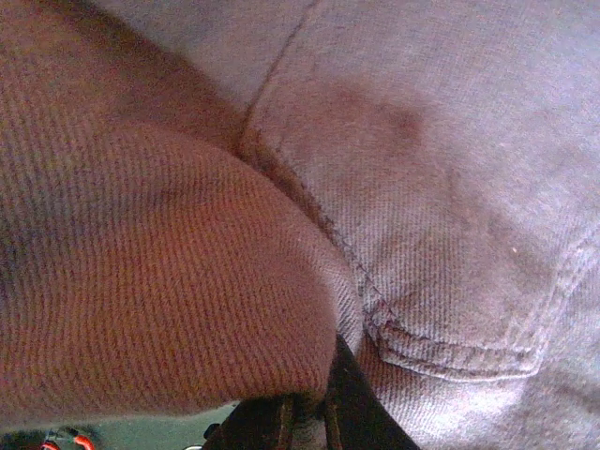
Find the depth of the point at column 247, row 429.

Approx. 52 millimeters

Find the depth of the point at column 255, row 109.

Approx. 97 millimeters

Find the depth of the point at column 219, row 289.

Approx. 69 millimeters

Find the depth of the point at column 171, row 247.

Approx. 69 millimeters

